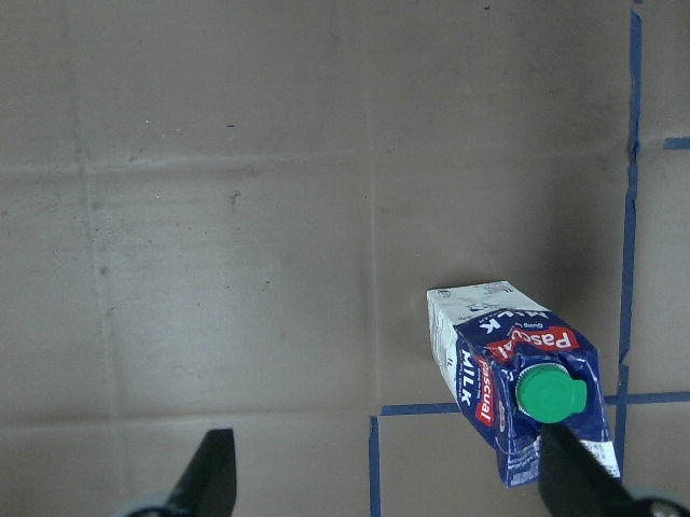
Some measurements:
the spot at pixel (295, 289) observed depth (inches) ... 18.0
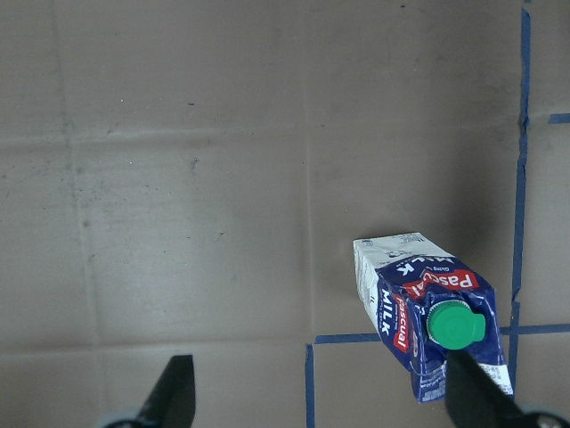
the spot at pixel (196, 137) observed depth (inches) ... 17.3
